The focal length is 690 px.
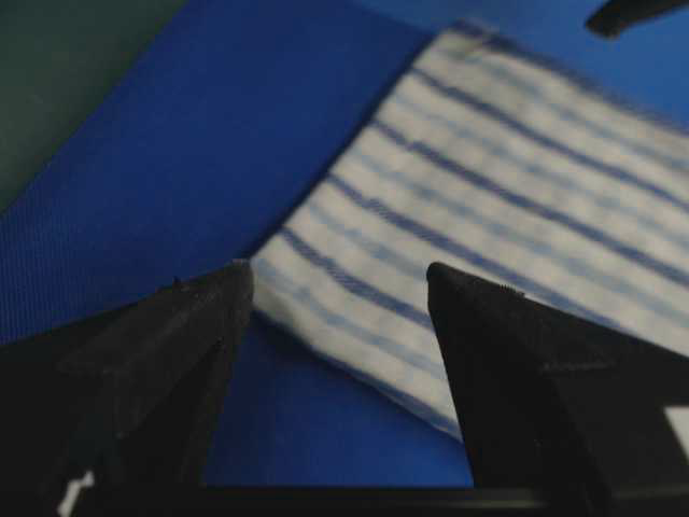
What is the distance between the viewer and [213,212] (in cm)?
21.8

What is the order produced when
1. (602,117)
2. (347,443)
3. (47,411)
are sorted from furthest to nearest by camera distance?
(602,117) > (347,443) > (47,411)

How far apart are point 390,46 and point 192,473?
175 millimetres

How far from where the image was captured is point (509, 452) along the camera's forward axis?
125 millimetres

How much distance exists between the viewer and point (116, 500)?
0.302 ft

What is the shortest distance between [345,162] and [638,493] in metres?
0.16

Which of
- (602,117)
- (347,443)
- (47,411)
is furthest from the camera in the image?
(602,117)

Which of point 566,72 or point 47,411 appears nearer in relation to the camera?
point 47,411

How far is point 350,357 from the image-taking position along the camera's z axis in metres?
0.20

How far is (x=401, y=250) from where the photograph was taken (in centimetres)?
21.3

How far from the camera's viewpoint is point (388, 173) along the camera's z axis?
8.81 inches

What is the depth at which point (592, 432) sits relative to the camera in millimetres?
88

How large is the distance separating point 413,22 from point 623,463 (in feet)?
0.67

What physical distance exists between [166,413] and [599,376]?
0.08 metres

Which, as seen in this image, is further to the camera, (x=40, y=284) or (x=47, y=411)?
(x=40, y=284)

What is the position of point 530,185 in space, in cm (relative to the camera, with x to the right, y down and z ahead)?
(6.5, -2.2, 22.4)

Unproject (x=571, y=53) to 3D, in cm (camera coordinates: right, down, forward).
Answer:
(8.7, -7.4, 25.0)

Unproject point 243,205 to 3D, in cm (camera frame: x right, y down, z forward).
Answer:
(-2.8, -1.6, 21.9)

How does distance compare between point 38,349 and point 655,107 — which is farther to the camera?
point 655,107

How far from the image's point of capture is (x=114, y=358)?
0.10 metres

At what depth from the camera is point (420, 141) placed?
9.04 inches

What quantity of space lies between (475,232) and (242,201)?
7.4 cm

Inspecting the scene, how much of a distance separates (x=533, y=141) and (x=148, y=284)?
135 mm
